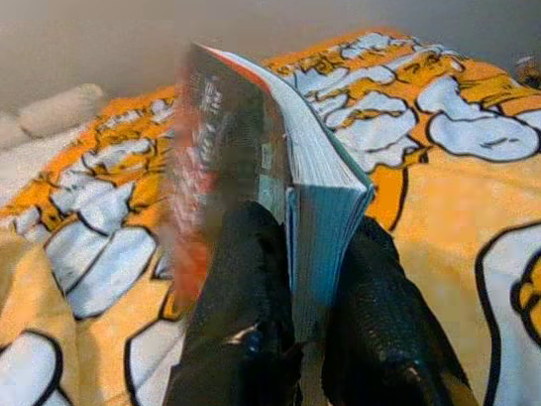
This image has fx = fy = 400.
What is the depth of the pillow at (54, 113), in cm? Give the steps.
Physical span ≈ 26.7 cm
Edge pixels: (21, 126), (103, 96)
Span in the image = √((103 - 21)² + (126 - 96)²) = 87 px
Distance from the camera = focal length × physical span / span in the image = 400 × 26.7 / 87 = 122.8 cm
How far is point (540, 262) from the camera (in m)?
0.282
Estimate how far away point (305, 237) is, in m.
0.067
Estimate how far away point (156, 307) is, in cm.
37.1
